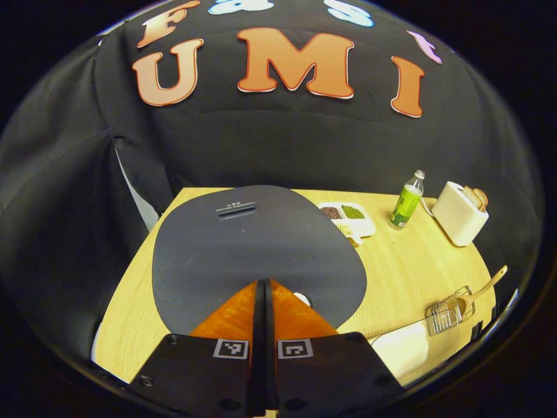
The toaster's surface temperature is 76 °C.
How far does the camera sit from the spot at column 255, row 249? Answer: 17.8 cm
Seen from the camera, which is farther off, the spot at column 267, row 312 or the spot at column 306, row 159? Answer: the spot at column 306, row 159
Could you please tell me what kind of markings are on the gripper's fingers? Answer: Black and white square tags
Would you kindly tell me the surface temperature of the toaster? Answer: 76 °C
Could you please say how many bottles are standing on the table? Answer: One bottle
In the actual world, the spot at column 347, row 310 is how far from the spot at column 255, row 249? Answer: 10.9 cm
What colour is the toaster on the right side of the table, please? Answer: The toaster is white.
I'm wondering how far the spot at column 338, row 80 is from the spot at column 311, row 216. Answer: 54.3 cm
